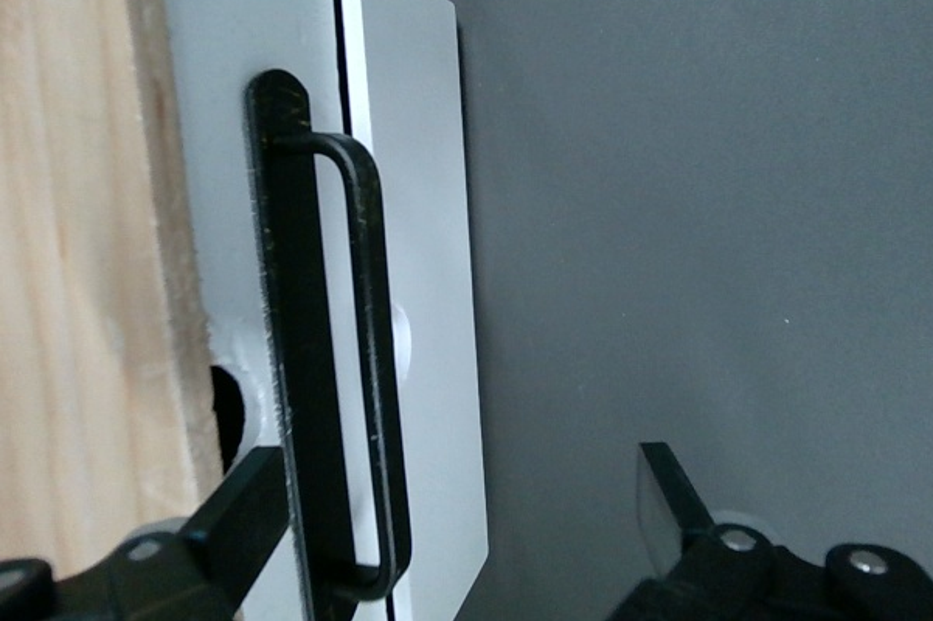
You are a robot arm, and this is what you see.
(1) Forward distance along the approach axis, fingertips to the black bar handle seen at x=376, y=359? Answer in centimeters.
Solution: 3.3 centimeters.
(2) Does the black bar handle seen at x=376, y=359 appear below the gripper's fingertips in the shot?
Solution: No.
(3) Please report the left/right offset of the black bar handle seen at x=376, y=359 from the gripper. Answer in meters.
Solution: 0.030 meters left.
